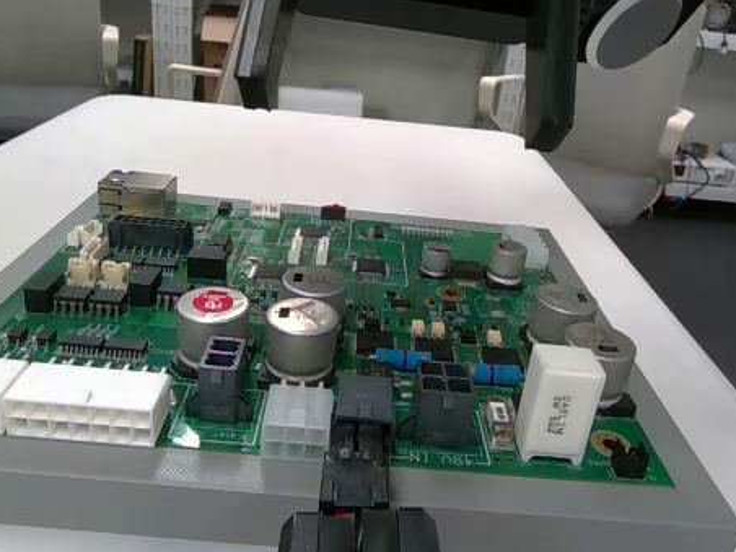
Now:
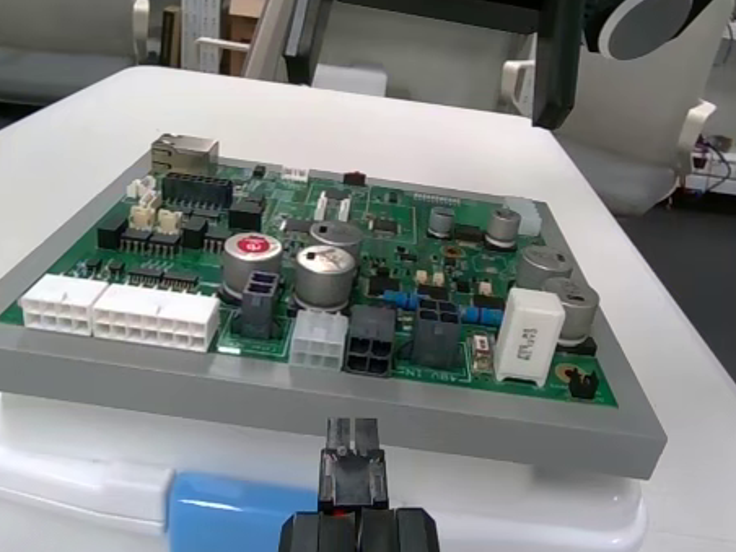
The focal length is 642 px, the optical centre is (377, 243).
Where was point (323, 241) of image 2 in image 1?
[298, 293]
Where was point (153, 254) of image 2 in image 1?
[94, 317]
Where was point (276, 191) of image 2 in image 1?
[244, 231]
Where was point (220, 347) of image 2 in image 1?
[173, 438]
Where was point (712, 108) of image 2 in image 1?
[690, 115]
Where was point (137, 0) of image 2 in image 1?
[106, 29]
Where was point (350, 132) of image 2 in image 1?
[328, 155]
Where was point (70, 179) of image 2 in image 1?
[31, 217]
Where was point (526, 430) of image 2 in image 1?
[566, 530]
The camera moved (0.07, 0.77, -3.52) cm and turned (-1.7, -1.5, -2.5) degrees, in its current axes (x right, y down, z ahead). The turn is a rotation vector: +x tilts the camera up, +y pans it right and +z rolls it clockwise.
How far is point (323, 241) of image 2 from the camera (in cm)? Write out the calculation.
Same point in image 1: (298, 293)
Lens distortion: small
With the camera's turn undone = (298, 293) rotated by (1.7, 1.5, 2.5) degrees = (313, 271)
Disparity in y = 271 - 241 = 30 px
Pixels from centre = 271 - 243 = 28 px
Depth = (focal length · move down - pixels from centre · move ahead) / disparity = (642 · 0.77 - 28 · (-3.52)) / 30 = (494.34 - (-98.56)) / 30 = 592.9 / 30 = 19.8 cm
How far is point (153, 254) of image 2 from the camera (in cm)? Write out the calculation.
Same point in image 1: (94, 317)
Lens distortion: small
With the camera's turn undone = (94, 317) rotated by (1.7, 1.5, 2.5) degrees = (112, 285)
Disparity in x = 112 - 153 = -41 px
Pixels from centre = 112 - 377 = -265 px
Depth = (focal length · move right - pixels from centre · move ahead) / disparity = (642 · 0.07 - (-265) · (-3.52)) / (-41) = (44.94 - 932.8) / (-41) = -887.86 / (-41) = 21.7 cm
